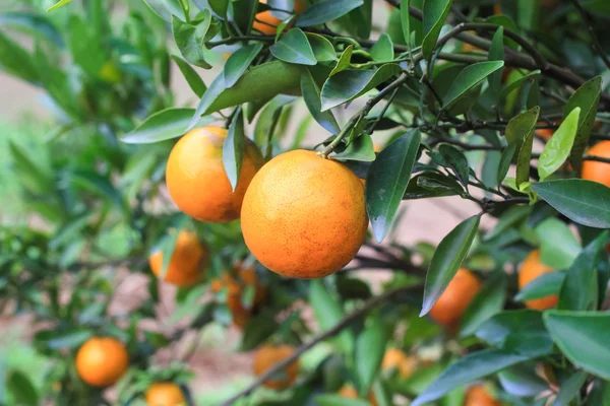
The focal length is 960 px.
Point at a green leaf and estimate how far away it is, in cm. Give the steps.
Position in the image: (389, 181)
Edges: (375, 239), (412, 130)
Apparent size = √((412 − 375)² + (239 − 130)²) = 115 px
Physical size ≈ 6.4 cm
Distance = focal length × physical size / apparent size = 960 × 6.4 / 115 = 53.4 cm
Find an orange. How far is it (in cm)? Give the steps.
Position in the image: (304, 215)
Edges: (303, 150), (305, 277)
Apparent size = √((305 − 303)² + (277 − 150)²) = 127 px
Physical size ≈ 7.0 cm
Distance = focal length × physical size / apparent size = 960 × 7.0 / 127 = 52.9 cm
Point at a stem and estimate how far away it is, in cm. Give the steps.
Position in the image: (363, 113)
Edges: (320, 155), (406, 73)
Apparent size = √((406 − 320)² + (155 − 73)²) = 119 px
Physical size ≈ 6.6 cm
Distance = focal length × physical size / apparent size = 960 × 6.6 / 119 = 53.2 cm
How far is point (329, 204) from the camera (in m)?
0.523
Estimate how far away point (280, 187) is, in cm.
52.5
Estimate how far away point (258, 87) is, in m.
0.553
